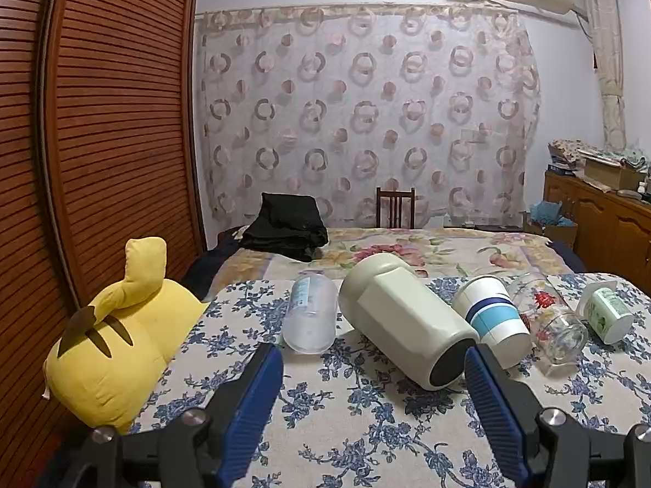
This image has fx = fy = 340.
[request] Turn the picture upside down. Is the yellow plush toy at [116, 347] now to the left or right of the frosted plastic cup at [309, 322]?
[reply] right
[request] Which side of the frosted plastic cup at [309, 322] is the yellow plush toy at [116, 347] on, left or right?
[reply] left
